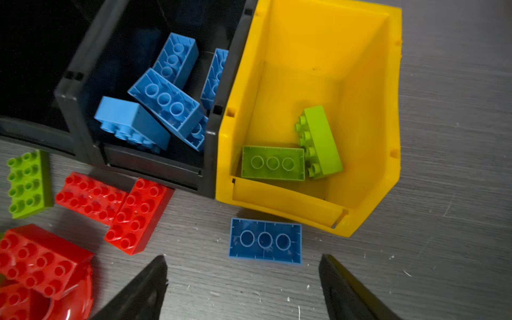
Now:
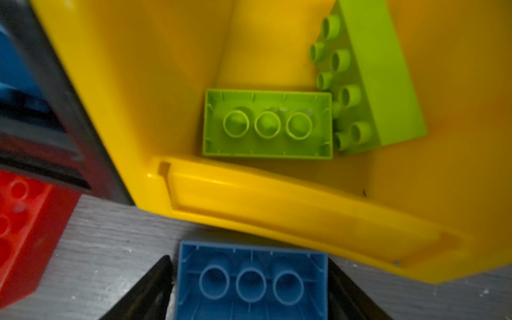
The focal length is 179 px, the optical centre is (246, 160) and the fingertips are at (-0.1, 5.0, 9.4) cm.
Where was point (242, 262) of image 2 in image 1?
[260, 228]
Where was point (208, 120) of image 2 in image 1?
[243, 160]
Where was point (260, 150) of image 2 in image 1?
[269, 175]
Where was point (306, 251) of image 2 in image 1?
[291, 223]
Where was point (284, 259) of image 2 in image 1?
[281, 227]
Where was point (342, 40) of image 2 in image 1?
[306, 127]
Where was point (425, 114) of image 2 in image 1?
[343, 161]
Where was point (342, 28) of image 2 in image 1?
[306, 122]
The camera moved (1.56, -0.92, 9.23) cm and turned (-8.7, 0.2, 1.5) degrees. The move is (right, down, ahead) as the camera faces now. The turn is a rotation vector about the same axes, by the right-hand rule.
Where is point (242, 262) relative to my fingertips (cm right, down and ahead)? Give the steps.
In image 1: (260, 228)
Lens distortion: small
Without the rotation = (260, 228) rotated by (8.7, -0.2, -1.5) degrees = (260, 198)
Shift in y = 198 - 262 = -64 px
Pixels from centre = 198 - 160 = 38 px
Depth = (focal length * move down - pixels from centre * move ahead) / shift = (179 * (-0.92) - 38 * 9.23) / (-64) = (-164.68 - 350.74) / (-64) = -515.42 / (-64) = 8.1 cm
Right of the camera: about -0.2 cm
Down from the camera: about 4.3 cm
Offset = (right, down, depth) - fingertips = (-0.2, 4.3, 8.1) - (-0.1, 5.0, 9.4) = (-0.1, -0.7, -1.3) cm
Would closing now pinch that exact spot? maybe
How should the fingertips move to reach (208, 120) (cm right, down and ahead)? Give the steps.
In image 1: (243, 160)
Lens distortion: small
Without the rotation = (243, 160) rotated by (8.7, -0.2, -1.5) degrees = (242, 133)
Shift in x = 242 - 208 = 34 px
Pixels from centre = 242 - 246 = -4 px
Depth = (focal length * move right - pixels from centre * move ahead) / shift = (179 * 1.56 - (-4) * 9.23) / 34 = (279.24 - (-36.92)) / 34 = 316.16 / 34 = 9.3 cm
Right of the camera: about -2.0 cm
Down from the camera: about -1.9 cm
Offset = (right, down, depth) - fingertips = (-2.0, -1.9, 9.3) - (-0.1, 5.0, 9.4) = (-1.9, -6.9, -0.1) cm
Would closing now pinch that exact spot? no
